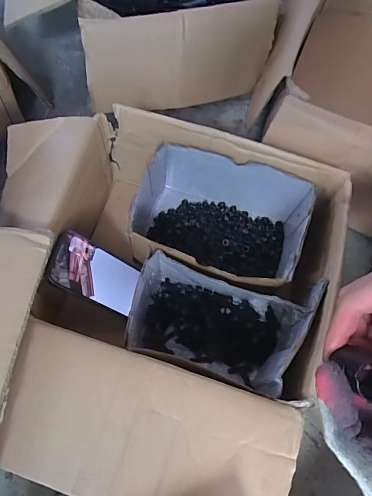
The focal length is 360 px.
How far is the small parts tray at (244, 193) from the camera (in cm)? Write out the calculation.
Endpoints: (143, 176), (304, 239)
Real span ≈ 23.2 cm
Apparent span = √((304 - 143)² + (239 - 176)²) = 173 px
Depth = focal length × real span / apparent span = 360 × 23.2 / 173 = 48.3 cm
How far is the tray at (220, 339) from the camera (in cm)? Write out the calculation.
Endpoints: (137, 280), (305, 339)
Real span ≈ 21.4 cm
Apparent span = √((305 - 137)² + (339 - 280)²) = 178 px
Depth = focal length × real span / apparent span = 360 × 21.4 / 178 = 43.3 cm
